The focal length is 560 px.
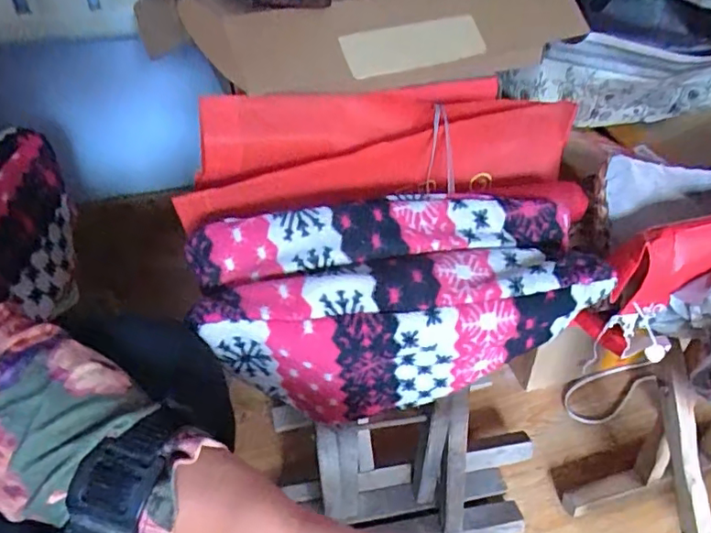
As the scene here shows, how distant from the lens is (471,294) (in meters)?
0.411

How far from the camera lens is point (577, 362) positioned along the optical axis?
2.647 ft

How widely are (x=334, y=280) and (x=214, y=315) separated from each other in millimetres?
88

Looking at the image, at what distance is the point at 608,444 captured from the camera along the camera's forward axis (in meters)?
0.749

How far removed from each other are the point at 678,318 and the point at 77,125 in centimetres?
97.3

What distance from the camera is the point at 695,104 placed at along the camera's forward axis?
29.48 inches

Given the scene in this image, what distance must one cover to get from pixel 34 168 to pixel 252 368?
374mm

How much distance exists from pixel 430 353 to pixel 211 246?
7.46 inches

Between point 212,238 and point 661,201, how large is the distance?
1.401 ft

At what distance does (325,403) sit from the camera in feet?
1.526

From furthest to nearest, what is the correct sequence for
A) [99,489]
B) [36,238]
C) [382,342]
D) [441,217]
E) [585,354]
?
[585,354], [36,238], [441,217], [382,342], [99,489]

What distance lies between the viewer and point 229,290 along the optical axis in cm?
42.0

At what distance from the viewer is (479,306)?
410 millimetres

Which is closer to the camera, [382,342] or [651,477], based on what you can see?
[382,342]

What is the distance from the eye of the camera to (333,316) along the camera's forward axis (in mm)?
407

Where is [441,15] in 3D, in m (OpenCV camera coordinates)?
(0.087, -0.251, 0.574)

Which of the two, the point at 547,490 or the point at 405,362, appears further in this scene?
the point at 547,490

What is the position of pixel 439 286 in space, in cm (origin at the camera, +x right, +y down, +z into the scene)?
(6.2, 1.5, 41.1)

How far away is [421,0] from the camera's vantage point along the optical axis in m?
0.563

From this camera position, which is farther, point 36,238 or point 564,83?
point 564,83

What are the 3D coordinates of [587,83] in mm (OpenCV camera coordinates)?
(286, -224, 691)

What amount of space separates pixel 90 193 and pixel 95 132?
0.112 metres

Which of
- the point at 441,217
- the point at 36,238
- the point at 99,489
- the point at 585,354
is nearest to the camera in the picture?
the point at 99,489
